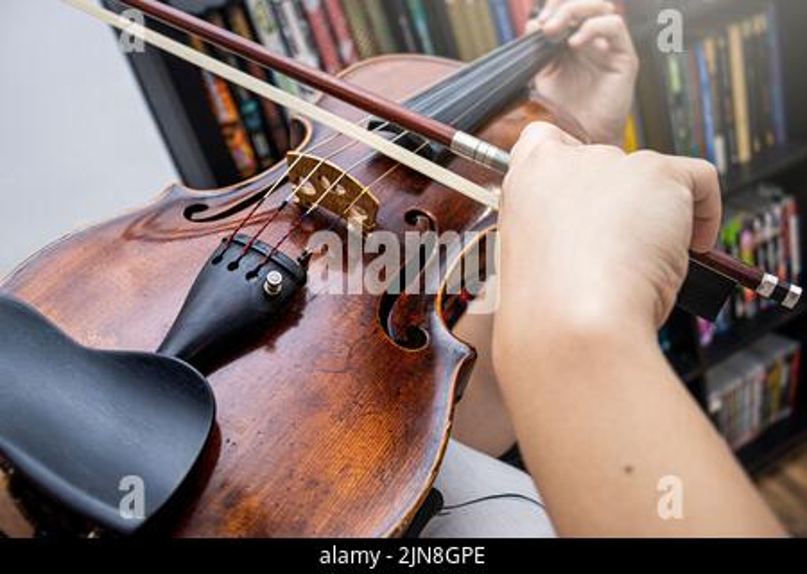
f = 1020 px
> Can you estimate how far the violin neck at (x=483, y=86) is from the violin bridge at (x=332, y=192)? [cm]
11.2 cm.
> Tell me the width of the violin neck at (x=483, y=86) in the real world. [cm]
2.6 cm.
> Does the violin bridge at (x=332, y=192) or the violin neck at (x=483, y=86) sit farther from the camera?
The violin neck.
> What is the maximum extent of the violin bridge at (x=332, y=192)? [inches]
1.7 in.
